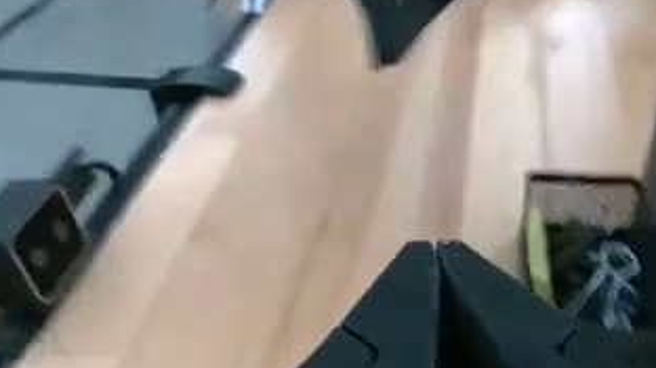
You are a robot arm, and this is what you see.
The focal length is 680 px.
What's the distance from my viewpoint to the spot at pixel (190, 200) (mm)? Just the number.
386
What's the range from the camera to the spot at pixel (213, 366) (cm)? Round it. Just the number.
30
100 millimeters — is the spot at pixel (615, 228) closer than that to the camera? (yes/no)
no
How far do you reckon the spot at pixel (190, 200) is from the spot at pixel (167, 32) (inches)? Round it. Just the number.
81
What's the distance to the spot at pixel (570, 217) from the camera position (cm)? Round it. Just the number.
31
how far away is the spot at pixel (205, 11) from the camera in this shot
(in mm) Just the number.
2429
